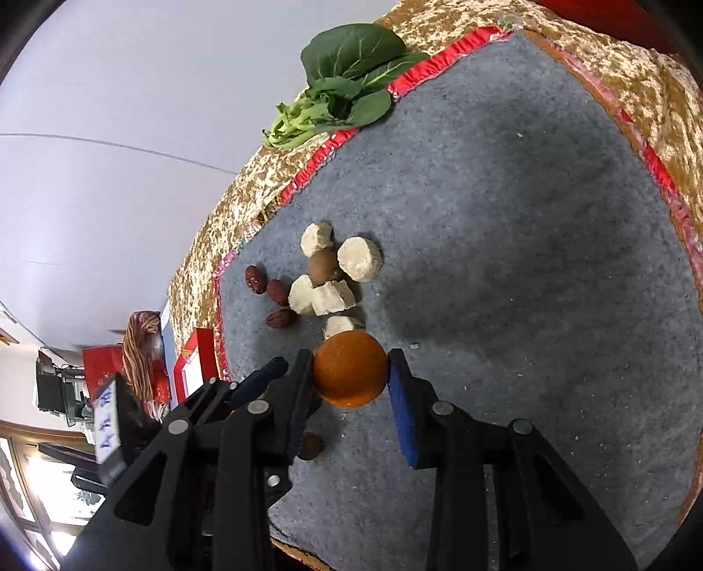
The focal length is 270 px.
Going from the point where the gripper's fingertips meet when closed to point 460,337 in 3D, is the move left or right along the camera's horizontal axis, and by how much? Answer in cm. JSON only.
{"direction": "right", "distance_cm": 5.6}

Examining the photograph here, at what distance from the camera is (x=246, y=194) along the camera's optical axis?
11.68 inches

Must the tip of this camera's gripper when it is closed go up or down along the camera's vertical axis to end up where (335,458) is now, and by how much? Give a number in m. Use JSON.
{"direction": "down", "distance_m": 0.088}

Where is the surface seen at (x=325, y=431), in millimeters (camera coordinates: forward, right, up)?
(185, -17, -107)

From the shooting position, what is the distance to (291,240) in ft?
0.739

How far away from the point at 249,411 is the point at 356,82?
185mm

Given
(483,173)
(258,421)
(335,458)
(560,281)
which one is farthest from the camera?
(335,458)

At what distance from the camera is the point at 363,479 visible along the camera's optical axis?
0.499ft

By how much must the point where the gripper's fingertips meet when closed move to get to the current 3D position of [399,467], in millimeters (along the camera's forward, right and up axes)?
(8, 30, -71)

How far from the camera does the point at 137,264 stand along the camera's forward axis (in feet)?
1.540

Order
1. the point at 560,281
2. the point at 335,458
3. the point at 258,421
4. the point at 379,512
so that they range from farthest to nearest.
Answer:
the point at 335,458, the point at 379,512, the point at 560,281, the point at 258,421

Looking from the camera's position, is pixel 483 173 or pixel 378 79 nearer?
pixel 483 173

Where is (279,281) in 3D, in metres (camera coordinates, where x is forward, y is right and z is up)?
(0.224, -0.058, 0.007)

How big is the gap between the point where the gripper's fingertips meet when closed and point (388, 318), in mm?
45

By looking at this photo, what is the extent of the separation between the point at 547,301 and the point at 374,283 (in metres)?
0.103

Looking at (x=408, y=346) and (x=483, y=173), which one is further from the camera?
(x=408, y=346)

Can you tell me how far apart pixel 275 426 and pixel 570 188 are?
150 mm

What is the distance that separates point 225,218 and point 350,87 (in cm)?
27.2

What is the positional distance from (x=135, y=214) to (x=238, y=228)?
0.236 metres

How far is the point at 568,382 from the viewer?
0.283 ft

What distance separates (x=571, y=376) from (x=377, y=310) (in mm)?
119

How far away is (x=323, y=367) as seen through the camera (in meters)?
0.104

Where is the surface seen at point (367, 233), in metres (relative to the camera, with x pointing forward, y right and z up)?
(0.172, 0.012, 0.037)

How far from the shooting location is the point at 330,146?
18.6 cm

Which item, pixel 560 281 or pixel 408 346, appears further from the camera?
pixel 408 346

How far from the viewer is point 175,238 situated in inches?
17.23

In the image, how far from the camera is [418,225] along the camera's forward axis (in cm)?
14.7
